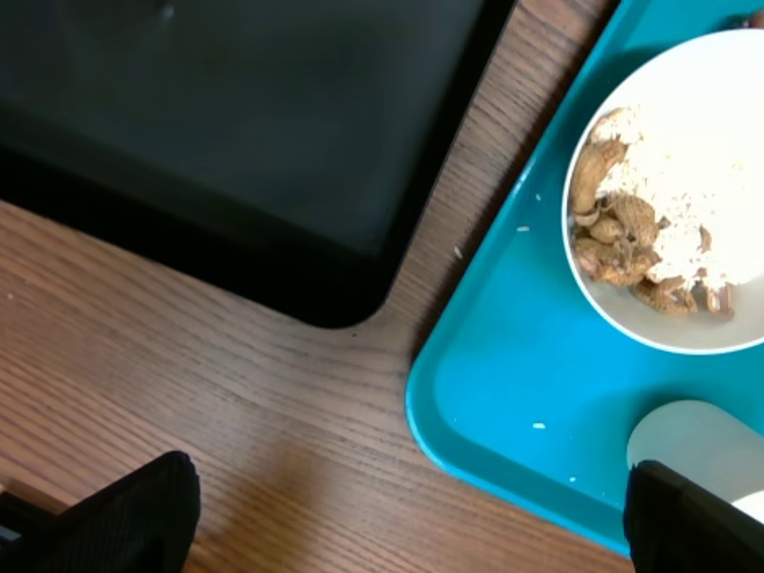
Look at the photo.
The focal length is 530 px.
Operator: The tray at (536, 384) sits toward which compass direction, west or east, if this photo was taken with the camera level and looking south?
Robot: West.
Operator: Because of the tray at (536, 384), which side of the frame is the safe lane, left or right?
Robot: Left.
Operator: For someone facing the lens head-on, which arm, left or right, would have to reach across their body to touch the bowl at (755, 90)?
Robot: Right.
